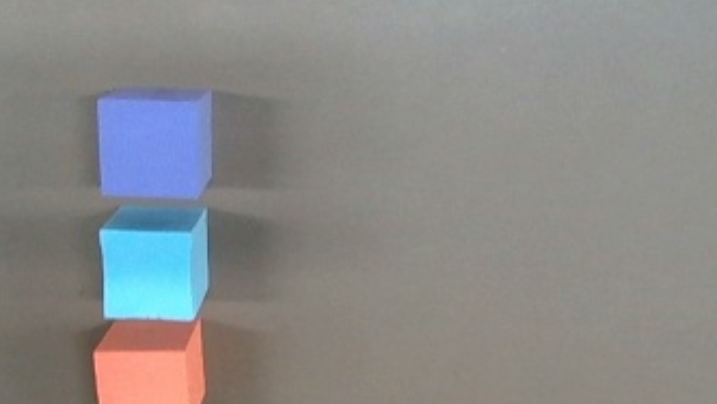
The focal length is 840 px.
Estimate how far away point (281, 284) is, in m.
0.594
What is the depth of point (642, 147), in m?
0.553
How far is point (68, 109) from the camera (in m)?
0.559
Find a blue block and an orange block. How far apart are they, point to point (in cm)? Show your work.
Blue block: pixel (154, 249), depth ≈ 53.5 cm
Orange block: pixel (150, 364), depth ≈ 55.4 cm
Gap across the image ≈ 7.6 cm
Depth gap = 55.4 - 53.5 = 1.9 cm
Straight-line distance = √(gap across the image² + depth gap²) = √(7.6² + 1.9²) = 7.8 cm
